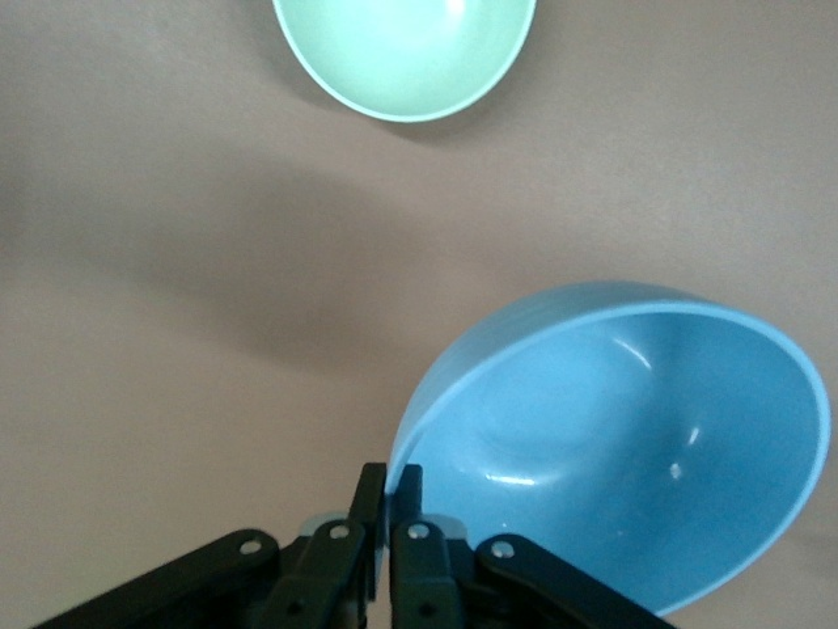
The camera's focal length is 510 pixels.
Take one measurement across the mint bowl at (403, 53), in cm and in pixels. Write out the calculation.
Physical size ≈ 11.4 cm
Opposite edges: (299, 61), (513, 61)
Size in pixels = 513 − 299 = 214 px
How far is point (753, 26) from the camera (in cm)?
32.4
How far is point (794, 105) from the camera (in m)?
0.343
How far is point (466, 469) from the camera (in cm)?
20.5
